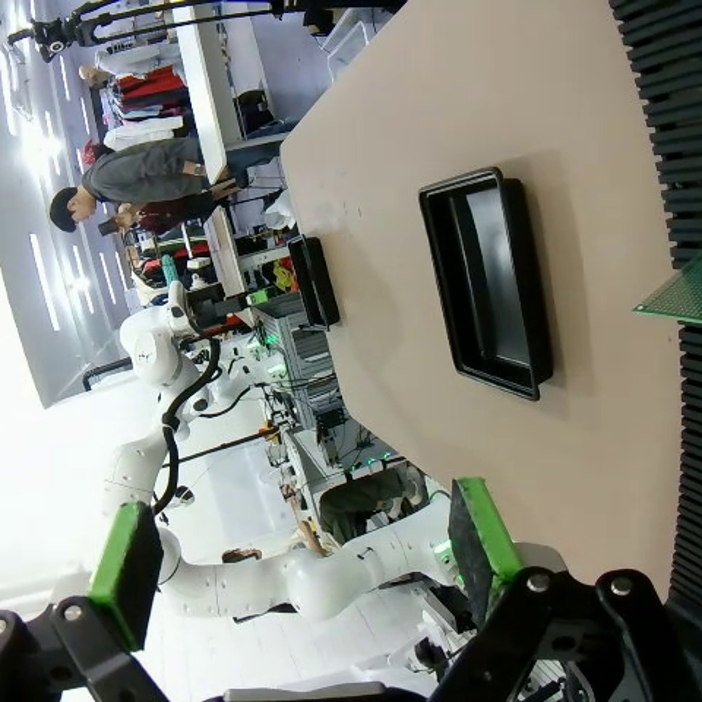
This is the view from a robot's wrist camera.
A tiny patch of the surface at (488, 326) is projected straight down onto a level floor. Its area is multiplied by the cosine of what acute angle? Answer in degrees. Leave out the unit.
6

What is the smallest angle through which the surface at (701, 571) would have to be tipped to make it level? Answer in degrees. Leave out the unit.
2

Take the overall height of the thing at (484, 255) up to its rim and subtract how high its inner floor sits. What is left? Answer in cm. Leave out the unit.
3

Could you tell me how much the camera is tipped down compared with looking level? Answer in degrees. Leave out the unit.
15

